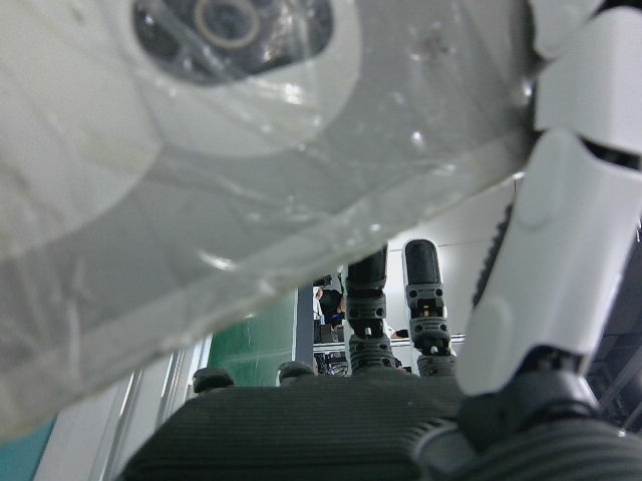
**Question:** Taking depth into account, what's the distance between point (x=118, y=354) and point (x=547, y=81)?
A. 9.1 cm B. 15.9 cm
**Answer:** A

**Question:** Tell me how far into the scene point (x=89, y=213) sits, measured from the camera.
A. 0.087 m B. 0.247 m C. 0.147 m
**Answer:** A

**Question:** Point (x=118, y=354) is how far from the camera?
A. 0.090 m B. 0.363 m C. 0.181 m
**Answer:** A

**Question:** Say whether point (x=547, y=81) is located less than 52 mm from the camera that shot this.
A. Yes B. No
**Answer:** B

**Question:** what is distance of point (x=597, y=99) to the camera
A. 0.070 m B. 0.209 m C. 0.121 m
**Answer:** A

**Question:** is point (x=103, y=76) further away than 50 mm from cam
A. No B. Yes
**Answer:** B

